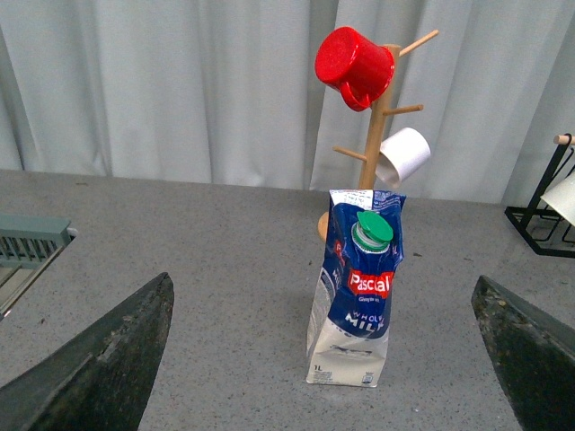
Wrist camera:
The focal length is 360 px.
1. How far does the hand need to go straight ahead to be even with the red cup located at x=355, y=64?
347 mm
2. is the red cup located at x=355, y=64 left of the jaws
no
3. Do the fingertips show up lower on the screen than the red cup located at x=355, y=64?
yes
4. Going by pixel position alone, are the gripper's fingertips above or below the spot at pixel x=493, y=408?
above
